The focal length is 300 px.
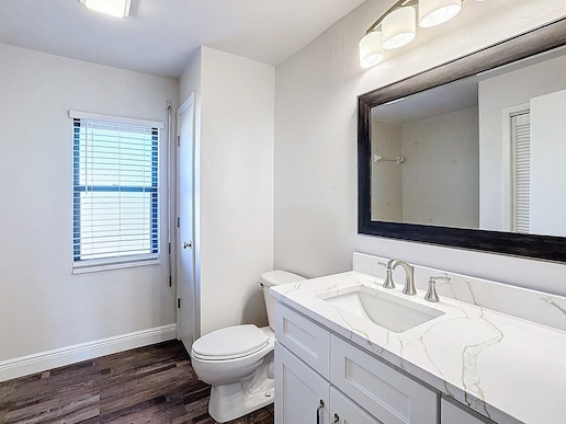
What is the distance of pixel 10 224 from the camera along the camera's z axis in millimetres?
2198

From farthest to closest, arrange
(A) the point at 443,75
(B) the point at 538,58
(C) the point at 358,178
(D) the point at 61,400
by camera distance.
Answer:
(D) the point at 61,400 > (C) the point at 358,178 > (A) the point at 443,75 > (B) the point at 538,58

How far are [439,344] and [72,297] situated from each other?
264 centimetres

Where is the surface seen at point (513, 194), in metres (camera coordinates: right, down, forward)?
(0.84, -0.07, 1.07)

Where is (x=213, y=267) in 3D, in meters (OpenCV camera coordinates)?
(-0.50, 0.40, 2.21)

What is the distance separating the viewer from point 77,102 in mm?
2369

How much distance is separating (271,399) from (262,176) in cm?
155

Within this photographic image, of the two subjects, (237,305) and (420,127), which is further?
(237,305)

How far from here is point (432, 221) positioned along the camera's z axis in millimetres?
1340

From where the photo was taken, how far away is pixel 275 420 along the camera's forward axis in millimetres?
1444

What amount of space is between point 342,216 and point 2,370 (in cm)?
261

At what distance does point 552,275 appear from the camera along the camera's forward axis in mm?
969

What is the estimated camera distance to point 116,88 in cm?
251

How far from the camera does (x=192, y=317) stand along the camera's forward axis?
7.70 feet

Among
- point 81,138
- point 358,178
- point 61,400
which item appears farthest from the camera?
point 81,138

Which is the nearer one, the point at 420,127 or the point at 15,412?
the point at 420,127

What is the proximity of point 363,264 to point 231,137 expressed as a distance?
1.34 meters

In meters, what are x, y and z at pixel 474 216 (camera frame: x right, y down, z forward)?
(0.77, 0.02, 1.19)

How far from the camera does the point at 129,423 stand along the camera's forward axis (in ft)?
5.87

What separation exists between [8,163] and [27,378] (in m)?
1.55

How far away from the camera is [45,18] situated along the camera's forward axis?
177 centimetres

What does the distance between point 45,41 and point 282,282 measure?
7.68 ft
